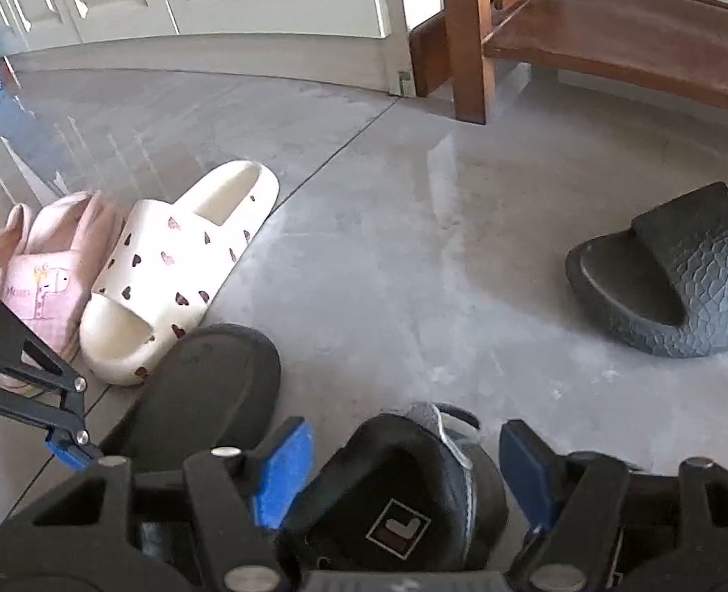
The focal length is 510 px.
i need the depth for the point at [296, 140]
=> 55.8 centimeters
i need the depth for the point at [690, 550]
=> 5.3 centimeters
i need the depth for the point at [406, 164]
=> 48.9 centimeters
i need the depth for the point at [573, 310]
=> 34.5 centimeters
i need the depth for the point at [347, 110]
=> 57.6 centimeters
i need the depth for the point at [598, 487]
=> 7.4 centimeters
